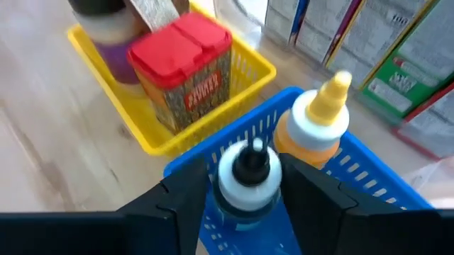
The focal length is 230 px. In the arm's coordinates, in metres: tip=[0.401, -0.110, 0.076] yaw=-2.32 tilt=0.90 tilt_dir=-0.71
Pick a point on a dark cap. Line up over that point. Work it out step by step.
Dark cap: pixel (251, 163)
Spot straight below the gripper: (248, 166)
Offset right in the picture: about 0.000 m
Offset up in the picture: about -0.008 m
Picture right, in the arm's axes = (cos(yaw), sin(yaw)) = (cos(-2.32), sin(-2.32)) = (-0.681, -0.732)
Picture up, in the arm's axes = (-sin(yaw), cos(yaw)) = (0.732, -0.681)
Move = offset right * picture right + offset up * picture up = 0.000 * (-0.681, -0.732) + (-0.008) * (0.732, -0.681) = (-0.006, 0.005) m
Target = tip + move = (0.401, -0.110) + (-0.006, 0.005) = (0.395, -0.105) m
Length of the move = sqrt((-0.006)^2 + 0.005^2) = 0.008 m
Lined up to begin with (within 0.02 m)? 0.008 < 0.02, so yes
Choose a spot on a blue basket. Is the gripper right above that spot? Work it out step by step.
Blue basket: pixel (355, 166)
Spot straight below the gripper: (248, 166)
Offset right in the picture: about 0.073 m
Offset up in the picture: about 0.016 m
Picture right, in the arm's axes = (cos(yaw), sin(yaw)) = (cos(-2.32), sin(-2.32)) = (-0.681, -0.732)
Picture up, in the arm's axes = (-sin(yaw), cos(yaw)) = (0.732, -0.681)
Move = offset right * picture right + offset up * picture up = 0.073 * (-0.681, -0.732) + 0.016 * (0.732, -0.681) = (-0.038, -0.064) m
Target = tip + move = (0.401, -0.110) + (-0.038, -0.064) = (0.363, -0.174) m
Length of the move = sqrt((-0.038)^2 + (-0.064)^2) = 0.074 m
Lined up (within 0.02 m)? 0.074 >= 0.02, so no
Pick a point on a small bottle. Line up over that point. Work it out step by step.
Small bottle: pixel (313, 125)
Spot straight below the gripper: (248, 166)
Offset right in the picture: about 0.030 m
Offset up in the picture: about 0.015 m
Picture right, in the arm's axes = (cos(yaw), sin(yaw)) = (cos(-2.32), sin(-2.32)) = (-0.681, -0.732)
Picture up, in the arm's axes = (-sin(yaw), cos(yaw)) = (0.732, -0.681)
Move = offset right * picture right + offset up * picture up = 0.030 * (-0.681, -0.732) + 0.015 * (0.732, -0.681) = (-0.009, -0.032) m
Target = tip + move = (0.401, -0.110) + (-0.009, -0.032) = (0.392, -0.142) m
Length of the move = sqrt((-0.009)^2 + (-0.032)^2) = 0.033 m
Lined up to begin with (within 0.02 m)? 0.033 >= 0.02, so no
